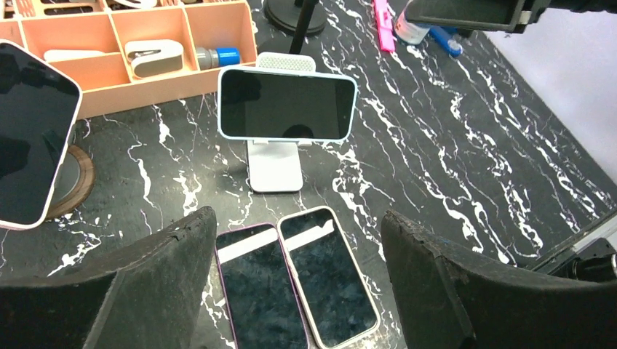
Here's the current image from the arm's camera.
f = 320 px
What's the distance between the spot at (557, 200) and the spot at (77, 39) in centimetres? Tell me briefly.
They're about 72.6 cm apart.
distance from camera to the spot at (77, 39) in centimetres? Tell me briefly.
Roughly 34.7 cm.
Seen from the camera, which is farther off, the spot at (557, 200) or the spot at (238, 320)? Tell me briefly.
My answer is the spot at (557, 200).
Depth comparison between the spot at (66, 98) and the spot at (481, 60): which is farther? Tell me briefly.
It's the spot at (481, 60).
